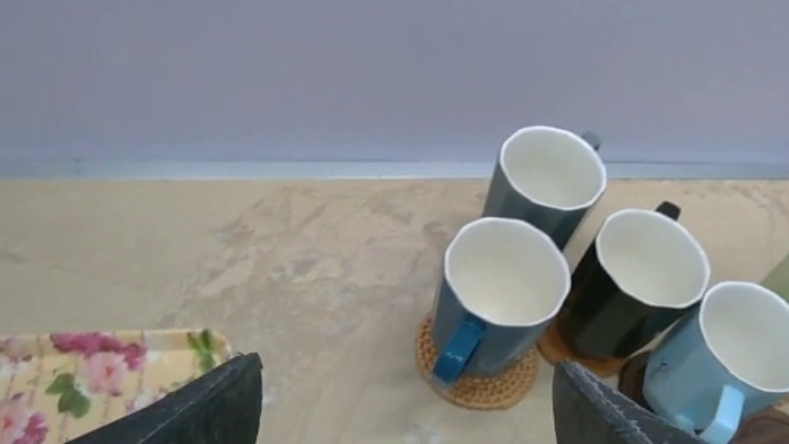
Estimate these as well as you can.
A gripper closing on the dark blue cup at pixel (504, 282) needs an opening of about 81 millimetres.
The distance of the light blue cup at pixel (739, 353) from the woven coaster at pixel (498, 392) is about 174 millimetres.
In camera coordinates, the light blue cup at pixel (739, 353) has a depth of 425 millimetres.
